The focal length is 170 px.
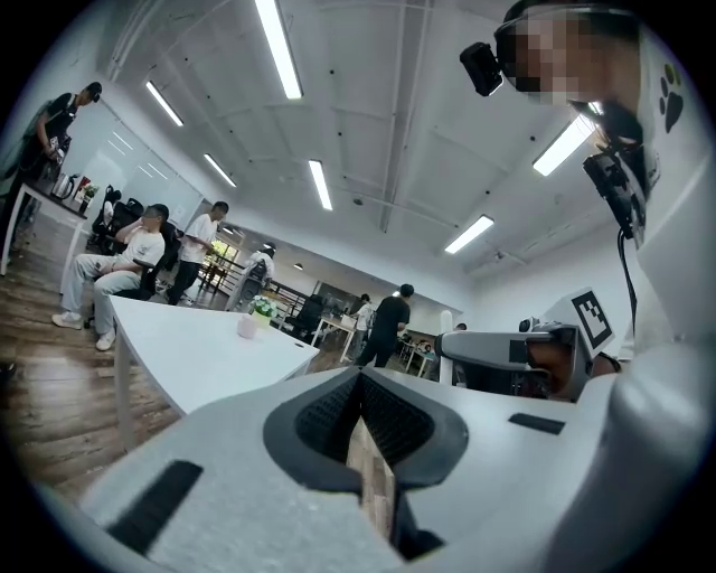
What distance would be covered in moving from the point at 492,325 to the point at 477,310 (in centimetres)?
76.4

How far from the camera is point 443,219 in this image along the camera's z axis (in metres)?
3.092

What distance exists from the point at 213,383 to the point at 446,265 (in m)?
4.870

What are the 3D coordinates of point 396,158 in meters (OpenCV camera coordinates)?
(0.611, -2.026, 2.266)

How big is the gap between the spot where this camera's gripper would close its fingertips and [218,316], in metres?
1.043

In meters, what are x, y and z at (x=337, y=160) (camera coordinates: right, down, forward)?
(-0.418, -2.530, 2.929)

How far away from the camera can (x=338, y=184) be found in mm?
3578

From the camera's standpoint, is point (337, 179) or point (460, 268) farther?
point (460, 268)

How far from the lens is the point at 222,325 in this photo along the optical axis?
2.267ft

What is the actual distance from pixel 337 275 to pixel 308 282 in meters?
1.015

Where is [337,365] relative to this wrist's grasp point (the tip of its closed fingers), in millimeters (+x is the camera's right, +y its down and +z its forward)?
(-442, 1615, 3204)

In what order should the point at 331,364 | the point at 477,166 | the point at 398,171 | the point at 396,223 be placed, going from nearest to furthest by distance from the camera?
the point at 477,166 < the point at 398,171 < the point at 331,364 < the point at 396,223

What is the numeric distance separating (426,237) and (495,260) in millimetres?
1772

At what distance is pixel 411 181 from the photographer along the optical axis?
100.10 inches

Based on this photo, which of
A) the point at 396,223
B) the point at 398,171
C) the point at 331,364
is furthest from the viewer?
the point at 396,223

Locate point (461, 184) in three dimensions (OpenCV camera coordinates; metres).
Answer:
(1.627, -1.604, 2.172)

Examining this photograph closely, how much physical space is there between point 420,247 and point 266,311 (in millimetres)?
4211

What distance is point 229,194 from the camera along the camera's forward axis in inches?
173.00

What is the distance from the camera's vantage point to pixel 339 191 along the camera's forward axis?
3.780m

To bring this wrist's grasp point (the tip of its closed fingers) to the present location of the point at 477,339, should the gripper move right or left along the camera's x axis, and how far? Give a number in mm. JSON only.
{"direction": "right", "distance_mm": 95}

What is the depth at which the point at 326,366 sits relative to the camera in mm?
3022

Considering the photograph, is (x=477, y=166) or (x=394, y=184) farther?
(x=394, y=184)

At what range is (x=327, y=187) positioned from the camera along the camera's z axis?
2.648 meters

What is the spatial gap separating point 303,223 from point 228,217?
2854mm

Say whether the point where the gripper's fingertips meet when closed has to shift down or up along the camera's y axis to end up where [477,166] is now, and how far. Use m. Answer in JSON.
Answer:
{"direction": "up", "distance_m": 1.724}

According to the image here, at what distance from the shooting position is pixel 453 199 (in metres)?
2.524

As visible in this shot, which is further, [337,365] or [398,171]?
[337,365]
